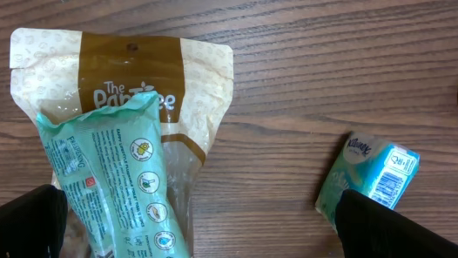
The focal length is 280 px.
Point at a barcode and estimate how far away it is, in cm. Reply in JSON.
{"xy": [386, 193], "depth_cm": 19.1}
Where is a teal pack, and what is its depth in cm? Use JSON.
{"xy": [374, 169], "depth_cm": 19.4}
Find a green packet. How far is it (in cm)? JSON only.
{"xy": [104, 148], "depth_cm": 15.8}
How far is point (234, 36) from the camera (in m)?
0.23
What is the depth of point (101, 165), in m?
0.16
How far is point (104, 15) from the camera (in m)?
0.22
